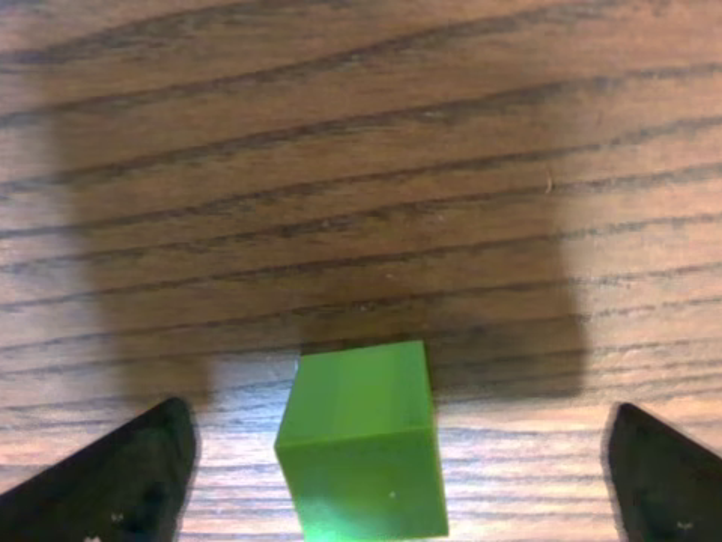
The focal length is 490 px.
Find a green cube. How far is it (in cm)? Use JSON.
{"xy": [358, 456], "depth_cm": 8.2}
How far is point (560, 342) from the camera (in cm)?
10.8
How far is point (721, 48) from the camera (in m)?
0.085
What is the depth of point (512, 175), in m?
0.094
